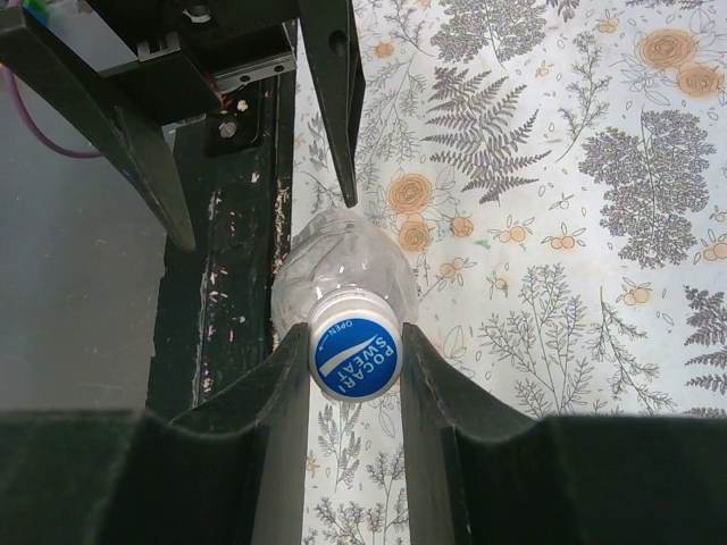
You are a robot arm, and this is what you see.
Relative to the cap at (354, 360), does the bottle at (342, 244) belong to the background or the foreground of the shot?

The background

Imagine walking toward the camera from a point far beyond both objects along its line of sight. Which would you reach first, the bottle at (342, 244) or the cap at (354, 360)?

The bottle

